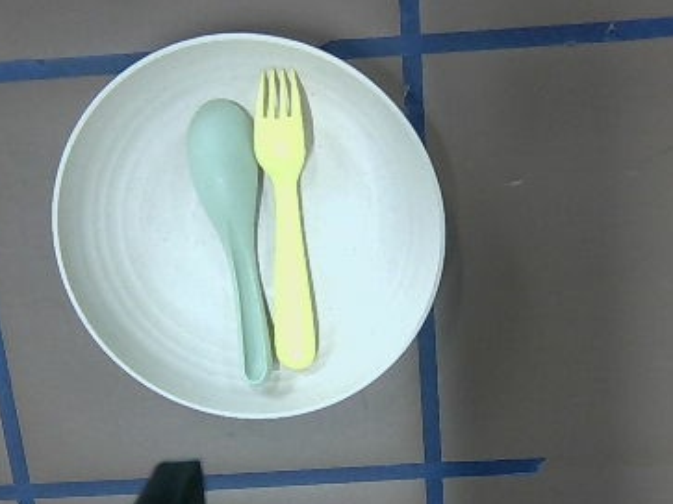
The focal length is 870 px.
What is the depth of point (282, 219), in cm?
45.0
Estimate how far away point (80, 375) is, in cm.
48.6
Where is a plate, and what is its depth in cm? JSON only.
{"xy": [145, 239], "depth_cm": 46.0}
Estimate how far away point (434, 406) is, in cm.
48.7
